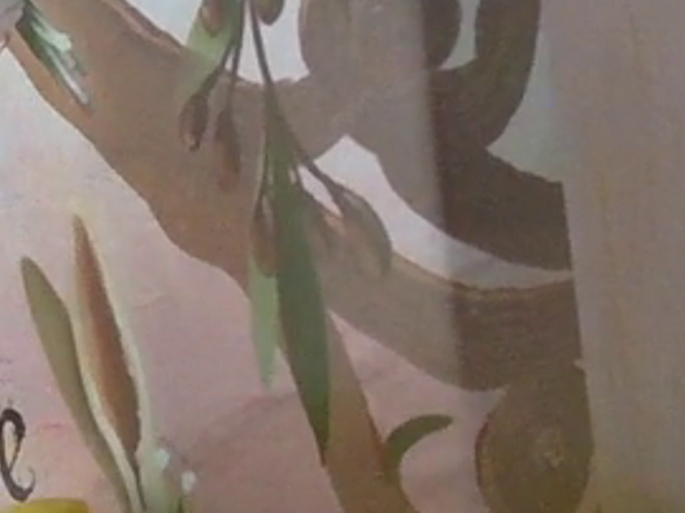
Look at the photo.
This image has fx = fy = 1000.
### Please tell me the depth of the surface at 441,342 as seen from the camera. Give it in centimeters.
around 6.8 centimeters

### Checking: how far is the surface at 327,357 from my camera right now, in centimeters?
around 7.5 centimeters

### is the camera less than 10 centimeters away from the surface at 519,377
yes

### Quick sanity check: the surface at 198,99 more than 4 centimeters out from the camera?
yes

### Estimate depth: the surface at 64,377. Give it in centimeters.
around 10.3 centimeters

